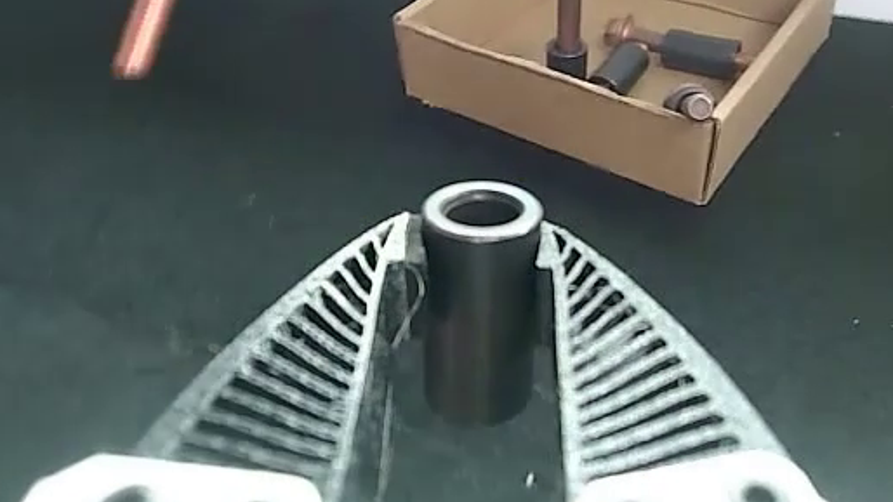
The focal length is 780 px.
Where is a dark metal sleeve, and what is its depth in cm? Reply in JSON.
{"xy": [478, 301], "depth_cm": 12.3}
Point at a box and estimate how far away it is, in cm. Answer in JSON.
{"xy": [629, 51], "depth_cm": 35.5}
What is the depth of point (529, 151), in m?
0.336
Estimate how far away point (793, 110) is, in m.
0.356
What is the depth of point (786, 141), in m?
0.337
